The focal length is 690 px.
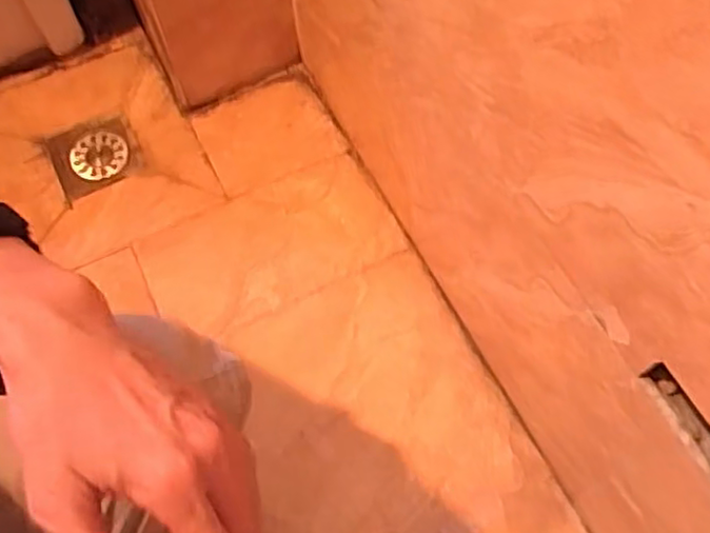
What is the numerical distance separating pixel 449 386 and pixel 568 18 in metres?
0.467

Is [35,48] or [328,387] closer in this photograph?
[328,387]

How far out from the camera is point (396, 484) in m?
0.721

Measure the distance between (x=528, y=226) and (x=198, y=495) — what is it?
33.8 centimetres

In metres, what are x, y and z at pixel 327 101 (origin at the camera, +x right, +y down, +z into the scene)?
(-0.037, -0.221, 0.933)

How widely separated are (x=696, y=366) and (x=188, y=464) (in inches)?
11.52

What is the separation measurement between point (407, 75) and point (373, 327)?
29.8 cm

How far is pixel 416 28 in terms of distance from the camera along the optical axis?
1.848 feet

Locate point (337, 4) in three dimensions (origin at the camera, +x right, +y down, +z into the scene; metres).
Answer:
(-0.018, -0.270, 0.716)

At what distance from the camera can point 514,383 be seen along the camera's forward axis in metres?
0.728

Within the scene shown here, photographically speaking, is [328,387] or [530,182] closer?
[530,182]

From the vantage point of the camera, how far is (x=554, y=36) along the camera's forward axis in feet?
1.284

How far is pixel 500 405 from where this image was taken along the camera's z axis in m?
0.755

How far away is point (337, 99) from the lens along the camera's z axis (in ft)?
3.018

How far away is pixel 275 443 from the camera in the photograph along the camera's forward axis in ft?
2.427

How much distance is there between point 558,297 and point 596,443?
0.146 meters

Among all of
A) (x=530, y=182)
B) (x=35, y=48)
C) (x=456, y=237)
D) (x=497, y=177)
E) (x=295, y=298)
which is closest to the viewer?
(x=530, y=182)

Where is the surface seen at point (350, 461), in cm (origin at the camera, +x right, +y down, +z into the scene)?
(-0.5, 20.5, 72.9)

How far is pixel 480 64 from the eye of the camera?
19.18 inches

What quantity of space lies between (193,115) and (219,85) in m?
0.056

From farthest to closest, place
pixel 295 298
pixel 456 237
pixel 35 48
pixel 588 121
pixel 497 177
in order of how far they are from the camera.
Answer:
1. pixel 35 48
2. pixel 295 298
3. pixel 456 237
4. pixel 497 177
5. pixel 588 121

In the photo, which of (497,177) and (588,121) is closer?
(588,121)

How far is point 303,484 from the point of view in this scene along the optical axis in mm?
722
